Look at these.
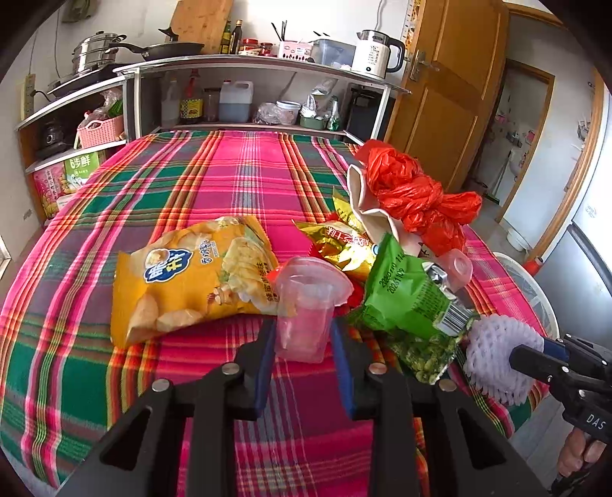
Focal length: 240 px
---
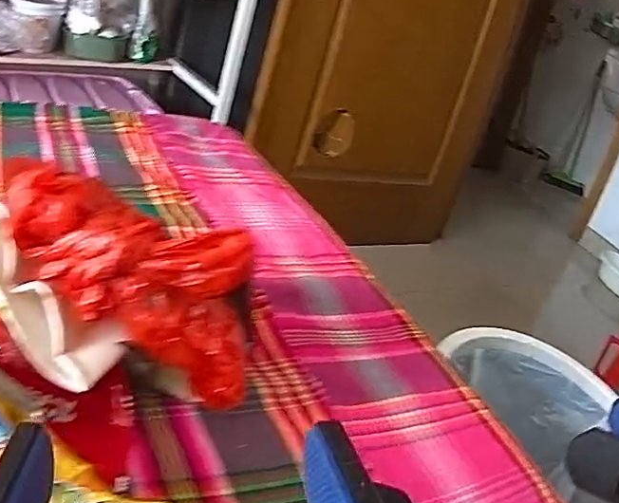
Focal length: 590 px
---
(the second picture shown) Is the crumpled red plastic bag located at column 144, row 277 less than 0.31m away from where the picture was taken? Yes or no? Yes.
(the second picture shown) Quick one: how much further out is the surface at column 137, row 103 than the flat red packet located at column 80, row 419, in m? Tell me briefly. Around 0.98m, I think.
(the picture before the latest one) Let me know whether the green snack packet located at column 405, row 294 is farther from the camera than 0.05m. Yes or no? Yes.
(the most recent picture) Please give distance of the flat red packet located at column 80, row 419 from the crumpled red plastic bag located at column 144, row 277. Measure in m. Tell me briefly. About 0.07m.
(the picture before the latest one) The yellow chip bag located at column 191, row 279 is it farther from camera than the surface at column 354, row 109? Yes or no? No.
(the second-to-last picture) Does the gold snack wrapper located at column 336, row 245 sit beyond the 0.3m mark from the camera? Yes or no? No.
